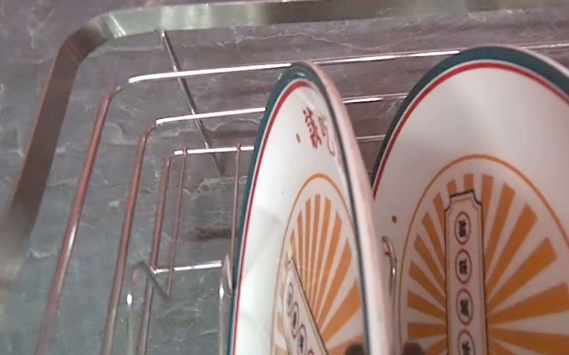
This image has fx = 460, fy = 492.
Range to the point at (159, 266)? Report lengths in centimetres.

about 28.6 cm

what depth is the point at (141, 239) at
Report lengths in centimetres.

about 29.5 cm

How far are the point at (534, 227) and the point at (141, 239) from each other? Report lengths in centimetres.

about 22.7 cm

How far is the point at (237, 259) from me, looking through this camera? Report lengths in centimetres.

about 22.6 cm

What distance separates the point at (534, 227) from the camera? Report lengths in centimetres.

about 12.6 cm

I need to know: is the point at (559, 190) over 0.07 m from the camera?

yep

